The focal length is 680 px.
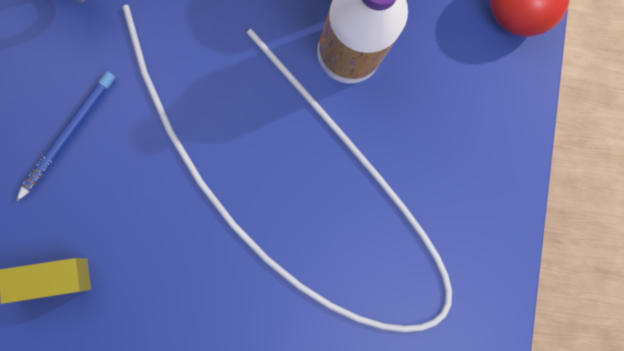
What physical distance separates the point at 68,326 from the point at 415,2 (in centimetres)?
44.5

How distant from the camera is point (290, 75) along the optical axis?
2.102 feet

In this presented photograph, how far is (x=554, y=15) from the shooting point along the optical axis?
62.1 centimetres

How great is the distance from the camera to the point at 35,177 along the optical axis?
0.602 metres

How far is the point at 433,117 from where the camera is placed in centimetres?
65.5

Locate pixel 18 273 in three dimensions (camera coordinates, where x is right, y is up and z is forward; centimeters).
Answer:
(-24.2, -8.0, 55.8)

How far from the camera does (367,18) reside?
52.1 cm

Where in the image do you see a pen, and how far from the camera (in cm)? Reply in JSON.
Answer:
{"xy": [65, 134], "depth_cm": 60.9}

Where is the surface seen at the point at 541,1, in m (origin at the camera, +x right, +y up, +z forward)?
(0.207, 0.158, 0.612)

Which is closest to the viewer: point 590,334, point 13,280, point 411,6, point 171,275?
point 13,280

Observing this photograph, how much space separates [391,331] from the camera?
0.624 metres

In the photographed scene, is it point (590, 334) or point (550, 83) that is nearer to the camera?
point (550, 83)

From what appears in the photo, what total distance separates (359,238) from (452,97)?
16.5 cm

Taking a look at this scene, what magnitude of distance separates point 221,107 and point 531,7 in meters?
0.298

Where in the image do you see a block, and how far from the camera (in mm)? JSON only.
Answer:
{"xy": [43, 280], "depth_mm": 560}

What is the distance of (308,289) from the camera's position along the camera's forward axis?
0.616 meters

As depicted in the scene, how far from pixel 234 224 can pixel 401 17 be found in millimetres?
235

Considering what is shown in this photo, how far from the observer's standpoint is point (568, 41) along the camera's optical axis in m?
1.419

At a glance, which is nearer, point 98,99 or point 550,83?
point 98,99
